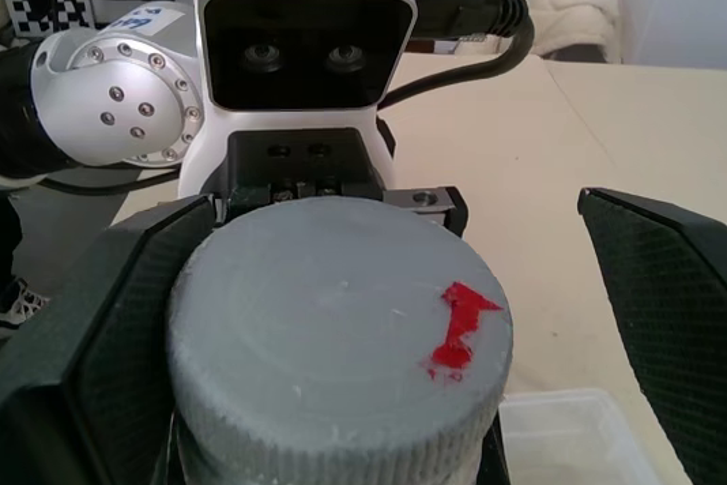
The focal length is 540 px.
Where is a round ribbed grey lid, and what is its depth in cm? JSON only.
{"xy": [341, 345], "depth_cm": 6.6}
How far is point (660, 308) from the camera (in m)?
0.077
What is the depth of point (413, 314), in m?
0.071
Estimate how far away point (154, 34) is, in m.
0.204
